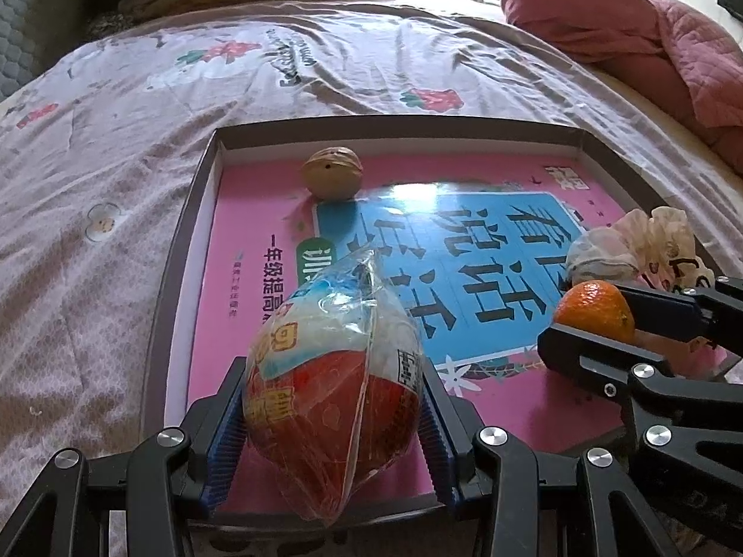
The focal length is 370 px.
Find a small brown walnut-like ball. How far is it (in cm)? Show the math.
Position in the image: (333, 172)
Edge pixels: (302, 174), (362, 174)
Span in pixels = 362 − 302 = 60 px
Actual span ≈ 3.4 cm
Distance from the camera = focal length × actual span ÷ span in pixels = 370 × 3.4 ÷ 60 = 21.0 cm
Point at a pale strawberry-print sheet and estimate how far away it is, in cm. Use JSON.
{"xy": [21, 280], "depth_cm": 15.8}
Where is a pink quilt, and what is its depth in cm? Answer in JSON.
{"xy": [582, 8], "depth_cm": 50.8}
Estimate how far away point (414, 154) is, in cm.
25.0
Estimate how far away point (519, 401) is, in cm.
12.7
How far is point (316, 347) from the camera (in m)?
0.085
